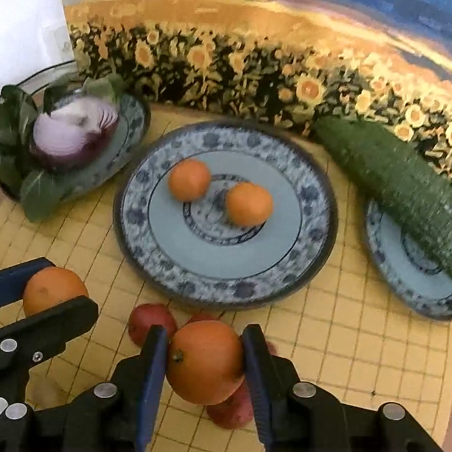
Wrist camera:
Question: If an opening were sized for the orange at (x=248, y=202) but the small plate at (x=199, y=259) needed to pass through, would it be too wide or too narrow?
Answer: too narrow

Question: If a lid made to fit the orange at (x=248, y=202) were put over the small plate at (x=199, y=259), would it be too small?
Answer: yes

